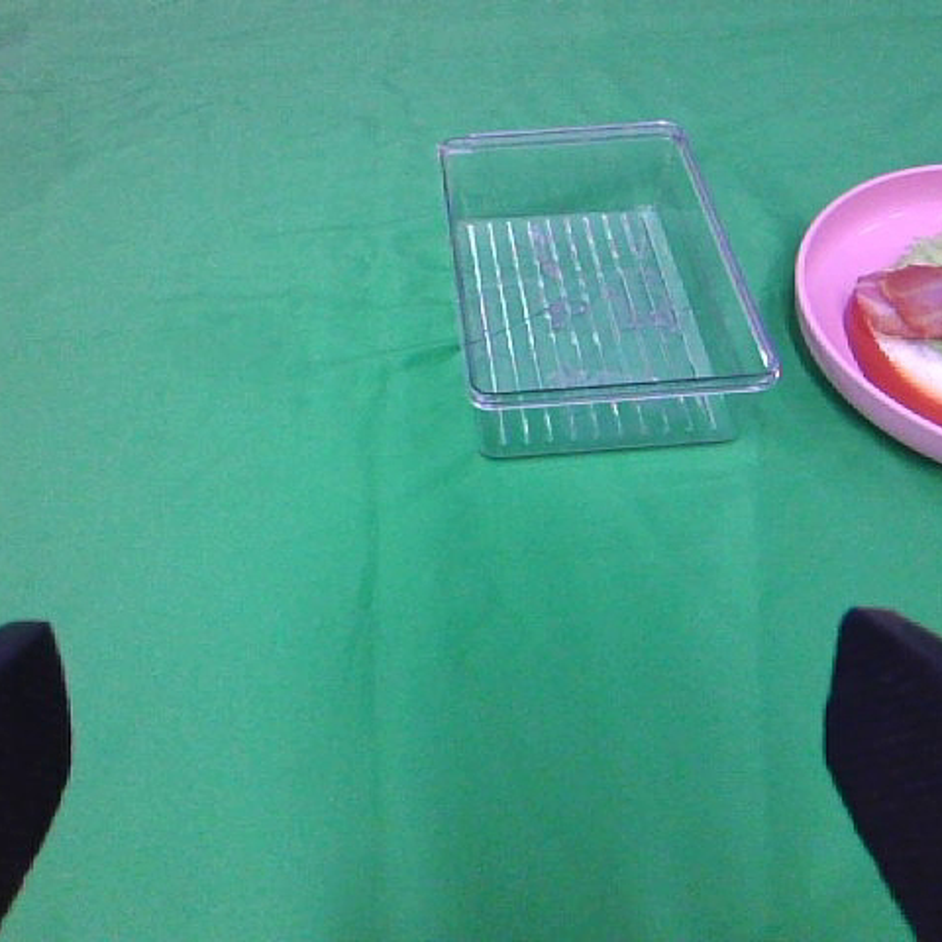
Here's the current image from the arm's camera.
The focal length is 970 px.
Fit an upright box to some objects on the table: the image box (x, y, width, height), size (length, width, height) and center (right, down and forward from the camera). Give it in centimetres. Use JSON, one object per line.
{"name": "clear plastic container", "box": [440, 122, 339, 335], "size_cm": [19.2, 13.0, 4.9], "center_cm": [5.9, -9.6, 48.3]}

